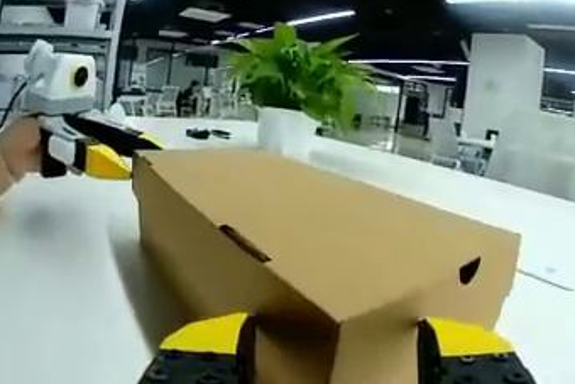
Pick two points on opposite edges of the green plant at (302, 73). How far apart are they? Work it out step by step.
Actual size ≈ 35.3 cm
Endpoints: (233, 61), (370, 86)
Size in the image = √((370 − 233)² + (86 − 61)²) = 139 px
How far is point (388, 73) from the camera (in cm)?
560.0
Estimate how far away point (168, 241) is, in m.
0.228
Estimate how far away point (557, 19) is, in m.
3.794
